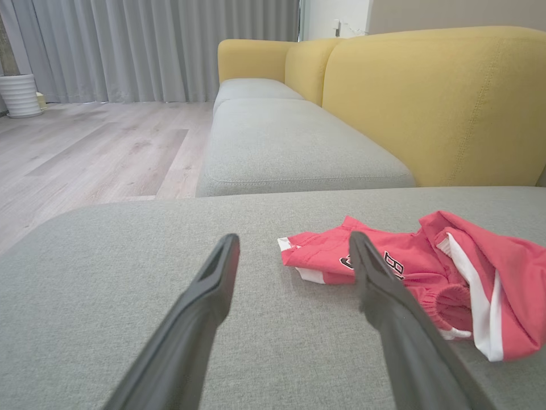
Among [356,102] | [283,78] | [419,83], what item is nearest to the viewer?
[419,83]

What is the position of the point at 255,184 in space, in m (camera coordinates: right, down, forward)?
(-0.040, -0.046, 0.643)

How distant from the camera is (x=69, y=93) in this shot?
3461 mm

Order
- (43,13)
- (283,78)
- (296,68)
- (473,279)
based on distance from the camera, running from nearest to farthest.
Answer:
(473,279)
(296,68)
(283,78)
(43,13)

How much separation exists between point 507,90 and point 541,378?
607 millimetres

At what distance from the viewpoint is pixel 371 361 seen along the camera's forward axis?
0.705 ft

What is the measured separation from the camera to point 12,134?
7.290ft

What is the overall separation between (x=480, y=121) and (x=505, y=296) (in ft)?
1.83

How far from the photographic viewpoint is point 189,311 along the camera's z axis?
71mm

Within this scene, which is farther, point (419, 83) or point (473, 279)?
point (419, 83)

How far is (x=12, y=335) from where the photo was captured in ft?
0.81

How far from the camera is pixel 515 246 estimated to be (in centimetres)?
23.0

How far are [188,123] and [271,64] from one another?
3.170ft

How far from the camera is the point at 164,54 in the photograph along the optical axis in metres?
3.40

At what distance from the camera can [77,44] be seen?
325.2 cm

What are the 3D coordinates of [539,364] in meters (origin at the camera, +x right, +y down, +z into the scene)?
(0.229, 0.137, 0.206)

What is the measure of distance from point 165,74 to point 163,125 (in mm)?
1367

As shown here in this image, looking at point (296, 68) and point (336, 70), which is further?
point (296, 68)

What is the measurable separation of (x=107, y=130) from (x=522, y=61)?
8.642ft

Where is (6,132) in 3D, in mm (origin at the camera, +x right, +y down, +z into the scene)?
(-2119, -573, 2274)

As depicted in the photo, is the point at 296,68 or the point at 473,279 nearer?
the point at 473,279

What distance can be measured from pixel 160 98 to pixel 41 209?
2.80 m

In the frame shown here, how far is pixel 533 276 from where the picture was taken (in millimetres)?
211
